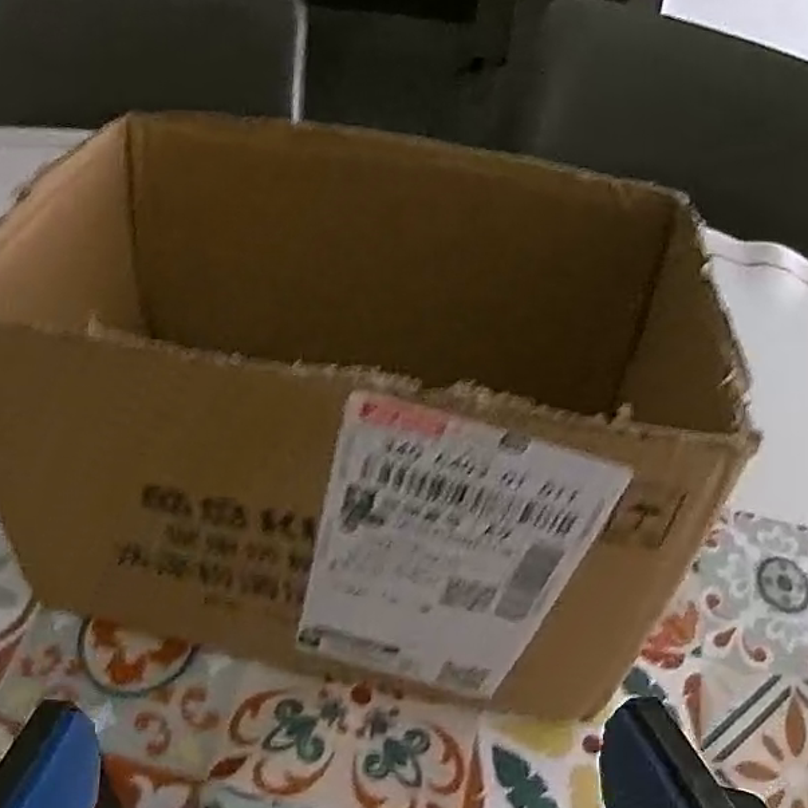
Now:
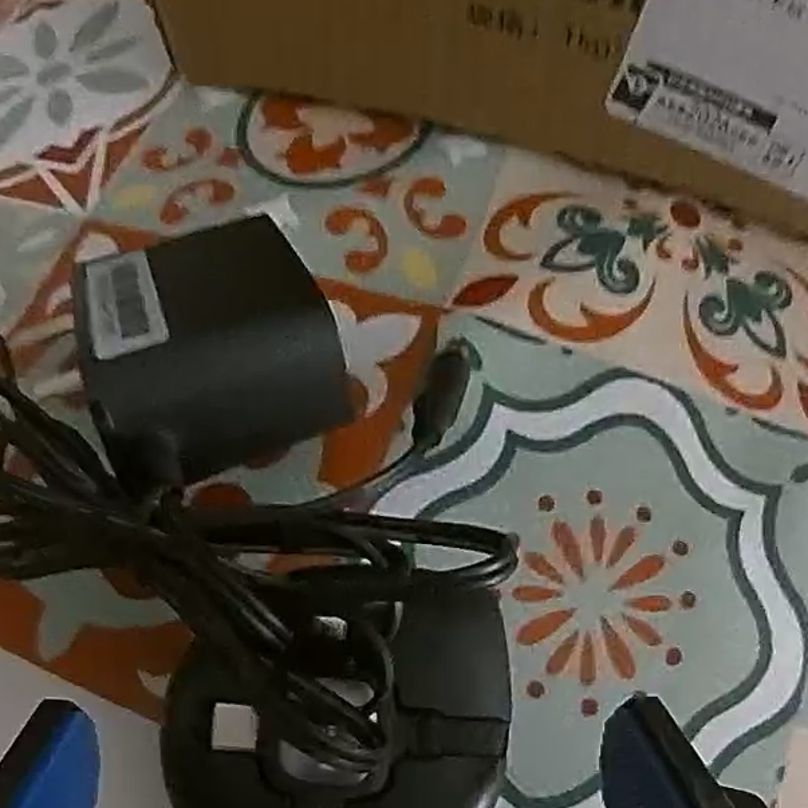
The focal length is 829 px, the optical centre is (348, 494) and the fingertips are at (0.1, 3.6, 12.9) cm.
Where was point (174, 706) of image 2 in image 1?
out of view
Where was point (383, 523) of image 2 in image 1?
out of view
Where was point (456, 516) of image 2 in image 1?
out of view
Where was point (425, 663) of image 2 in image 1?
out of view
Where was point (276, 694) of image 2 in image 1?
out of view
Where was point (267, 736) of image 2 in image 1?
out of view
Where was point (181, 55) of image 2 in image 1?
[38, 592]
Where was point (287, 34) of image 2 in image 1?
[102, 593]
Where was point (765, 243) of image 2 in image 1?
[416, 707]
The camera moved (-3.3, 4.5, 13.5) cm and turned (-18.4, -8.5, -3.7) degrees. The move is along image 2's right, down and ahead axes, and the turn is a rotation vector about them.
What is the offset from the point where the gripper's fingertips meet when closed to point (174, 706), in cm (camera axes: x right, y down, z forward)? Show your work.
Same point in image 1: out of view, so can't triangulate
Depth by eye ≈ 12.4 cm
Right of the camera ≈ -2.7 cm
Down from the camera ≈ 3.3 cm
From the fingertips = (right, down, depth) - fingertips = (-2.7, 3.3, 12.4) - (0.1, 3.6, 12.9) = (-2.8, -0.3, -0.5) cm
Between the fingers? maybe
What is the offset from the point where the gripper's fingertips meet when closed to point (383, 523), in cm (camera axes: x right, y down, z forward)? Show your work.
Same point in image 1: out of view, so can't triangulate
Depth by eye ≈ 12.0 cm
Right of the camera = (x - centre x) * depth / focal length = (383 - 348) * 12.0 / 829 = 0.5 cm
Down from the camera = (y - centre y) * depth / focal length = (523 - 494) * 12.0 / 829 = 0.4 cm
From the fingertips = (right, down, depth) - fingertips = (0.5, 0.4, 12.0) - (0.1, 3.6, 12.9) = (0.4, -3.2, -0.9) cm
Between the fingers? no
